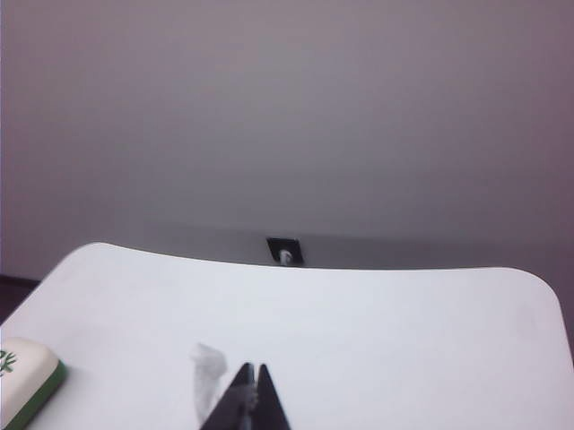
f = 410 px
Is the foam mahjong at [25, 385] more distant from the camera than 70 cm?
no
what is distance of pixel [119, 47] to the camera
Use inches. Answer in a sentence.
Seen from the camera, pixel [119, 47] lies at a depth of 32.7 in.
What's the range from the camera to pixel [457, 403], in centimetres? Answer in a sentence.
The distance from the camera to pixel [457, 403] is 38.6 cm.
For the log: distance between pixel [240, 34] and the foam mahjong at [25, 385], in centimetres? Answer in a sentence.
Taking depth into account, pixel [240, 34] and the foam mahjong at [25, 385] are 61.7 cm apart.
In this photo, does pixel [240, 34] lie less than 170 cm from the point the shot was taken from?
yes
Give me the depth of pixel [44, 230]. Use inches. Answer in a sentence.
In camera coordinates, pixel [44, 230] has a depth of 55.2 in.
